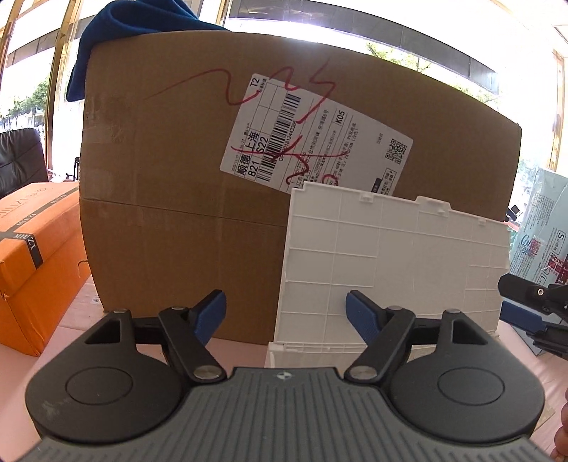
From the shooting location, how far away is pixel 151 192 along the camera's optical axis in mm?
195

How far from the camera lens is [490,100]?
2852mm

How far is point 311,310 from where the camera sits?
0.159 m

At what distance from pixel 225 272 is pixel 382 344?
0.566 feet

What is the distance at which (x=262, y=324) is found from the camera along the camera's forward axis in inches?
10.04

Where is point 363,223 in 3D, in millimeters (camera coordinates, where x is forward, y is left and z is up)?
(160, -49, 5)

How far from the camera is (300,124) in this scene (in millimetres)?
179

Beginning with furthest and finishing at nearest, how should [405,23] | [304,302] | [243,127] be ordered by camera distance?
1. [405,23]
2. [243,127]
3. [304,302]

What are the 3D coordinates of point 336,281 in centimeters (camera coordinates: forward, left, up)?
(16.0, -3.2, -3.0)

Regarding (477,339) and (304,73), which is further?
(304,73)

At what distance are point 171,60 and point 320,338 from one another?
0.226 m

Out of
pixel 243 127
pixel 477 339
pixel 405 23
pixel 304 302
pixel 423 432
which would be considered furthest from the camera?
pixel 405 23

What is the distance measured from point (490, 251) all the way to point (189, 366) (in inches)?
8.98

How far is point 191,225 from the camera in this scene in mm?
206

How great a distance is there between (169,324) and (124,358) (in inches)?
0.97

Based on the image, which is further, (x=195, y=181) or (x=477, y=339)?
(x=195, y=181)

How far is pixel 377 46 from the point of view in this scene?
110.18 inches

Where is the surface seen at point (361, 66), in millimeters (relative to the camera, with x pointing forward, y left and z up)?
(163, -57, 121)

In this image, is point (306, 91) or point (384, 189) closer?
point (306, 91)

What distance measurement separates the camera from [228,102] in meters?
0.172

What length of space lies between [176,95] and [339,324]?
0.199 meters

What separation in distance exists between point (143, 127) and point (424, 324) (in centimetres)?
21.9

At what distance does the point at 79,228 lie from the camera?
27.5 cm
